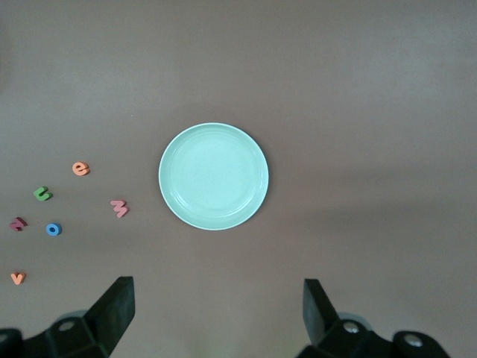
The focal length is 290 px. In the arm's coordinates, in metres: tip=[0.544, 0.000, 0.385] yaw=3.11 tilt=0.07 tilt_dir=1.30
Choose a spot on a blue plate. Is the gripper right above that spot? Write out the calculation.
Blue plate: at (212, 167)
Where the gripper would land: (236, 173)
Gap right in the image: about -0.043 m
Gap up in the image: about 0.013 m
Image right, in the arm's axes = (cos(yaw), sin(yaw)) = (cos(3.11), sin(3.11)) = (-1.000, 0.032)
Image up, in the arm's axes = (-sin(yaw), cos(yaw)) = (-0.032, -1.000)
Move = gap right * image right + gap up * image up = -0.043 * (-1.000, 0.032) + 0.013 * (-0.032, -1.000) = (0.043, -0.014) m
Target = tip + move = (0.544, 0.000) + (0.043, -0.014) = (0.587, -0.014) m
Distance to move = sqrt(0.043^2 + (-0.014)^2) = 0.045 m
Lined up (within 0.02 m)? 0.045 >= 0.02, so no
